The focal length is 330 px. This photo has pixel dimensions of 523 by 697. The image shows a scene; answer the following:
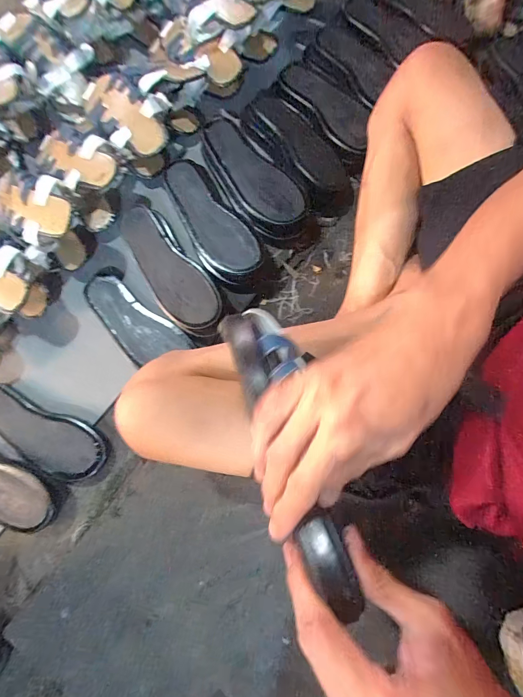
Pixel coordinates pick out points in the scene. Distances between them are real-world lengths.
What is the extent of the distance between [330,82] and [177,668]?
1.062 m

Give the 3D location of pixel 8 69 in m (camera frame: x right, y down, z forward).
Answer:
(-0.468, -0.517, 0.614)

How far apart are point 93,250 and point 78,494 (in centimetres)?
43.2

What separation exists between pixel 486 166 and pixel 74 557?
832 mm

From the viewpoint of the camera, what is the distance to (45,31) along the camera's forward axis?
661 millimetres

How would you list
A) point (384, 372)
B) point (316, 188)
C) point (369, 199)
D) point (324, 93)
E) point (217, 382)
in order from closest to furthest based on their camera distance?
point (384, 372) → point (217, 382) → point (369, 199) → point (316, 188) → point (324, 93)

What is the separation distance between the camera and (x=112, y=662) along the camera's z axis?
501 mm

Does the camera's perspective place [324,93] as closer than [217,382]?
No

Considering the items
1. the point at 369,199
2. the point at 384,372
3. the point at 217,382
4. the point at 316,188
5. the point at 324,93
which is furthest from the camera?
the point at 324,93

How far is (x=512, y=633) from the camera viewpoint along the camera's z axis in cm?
46.5

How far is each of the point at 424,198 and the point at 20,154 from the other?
78.0 centimetres

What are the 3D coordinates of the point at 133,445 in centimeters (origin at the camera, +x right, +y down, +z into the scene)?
(-13.9, 10.5, 36.0)

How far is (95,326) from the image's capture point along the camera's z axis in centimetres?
60.2

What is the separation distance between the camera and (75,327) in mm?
606

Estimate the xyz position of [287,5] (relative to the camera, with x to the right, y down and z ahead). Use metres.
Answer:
(0.053, -0.699, 0.675)

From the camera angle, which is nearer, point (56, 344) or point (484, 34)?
point (56, 344)

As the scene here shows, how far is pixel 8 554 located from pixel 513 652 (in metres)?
0.762

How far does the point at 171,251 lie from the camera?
561mm

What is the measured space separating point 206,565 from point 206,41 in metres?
0.937

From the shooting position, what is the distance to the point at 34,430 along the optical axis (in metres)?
0.557

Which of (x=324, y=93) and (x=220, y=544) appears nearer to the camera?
(x=220, y=544)

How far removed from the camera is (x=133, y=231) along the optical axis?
57.6 centimetres

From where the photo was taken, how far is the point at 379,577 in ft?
0.685
